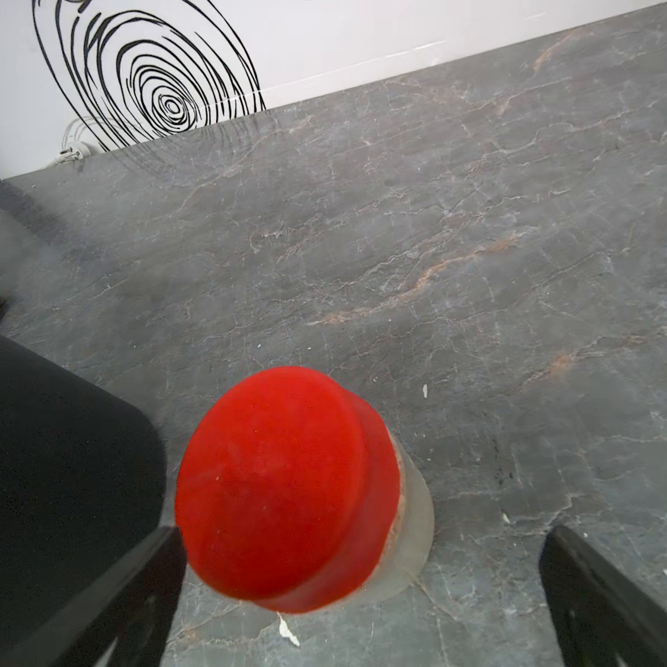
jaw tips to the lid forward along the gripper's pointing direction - 1.4 cm
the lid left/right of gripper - left
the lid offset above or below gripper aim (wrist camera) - up by 0.3 cm
